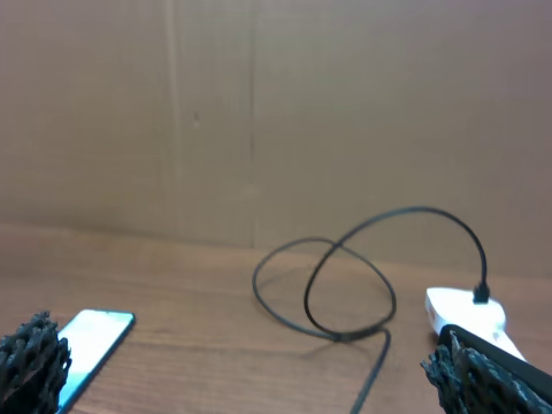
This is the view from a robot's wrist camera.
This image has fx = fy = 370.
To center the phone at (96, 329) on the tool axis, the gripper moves 0.189 metres left and 0.242 metres down.
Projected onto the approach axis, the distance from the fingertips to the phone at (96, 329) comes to 0.262 metres.
